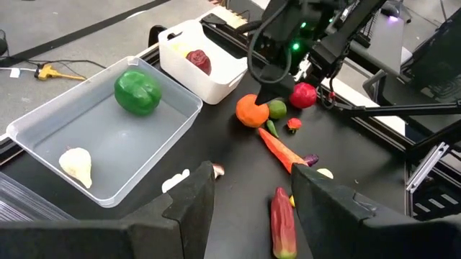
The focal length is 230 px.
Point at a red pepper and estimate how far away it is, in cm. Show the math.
Location: (282, 218)
Opposite edges: (271, 224), (294, 222)
Span in pixels = √((294 - 271)² + (224 - 222)²) = 23 px
True span ≈ 4.1 cm
Distance from the camera = focal length × true span / span in pixels = 230 × 4.1 / 23 = 41.0 cm
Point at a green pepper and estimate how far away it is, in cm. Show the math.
Location: (138, 91)
Opposite edges: (116, 81), (157, 103)
Span in pixels = √((157 - 116)² + (103 - 81)²) = 47 px
True span ≈ 8.4 cm
Distance from the camera = focal length × true span / span in pixels = 230 × 8.4 / 47 = 41.1 cm
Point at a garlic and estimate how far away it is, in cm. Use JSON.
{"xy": [75, 158], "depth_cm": 36.1}
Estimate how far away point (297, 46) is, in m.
0.393
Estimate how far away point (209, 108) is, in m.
0.553
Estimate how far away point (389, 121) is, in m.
0.748
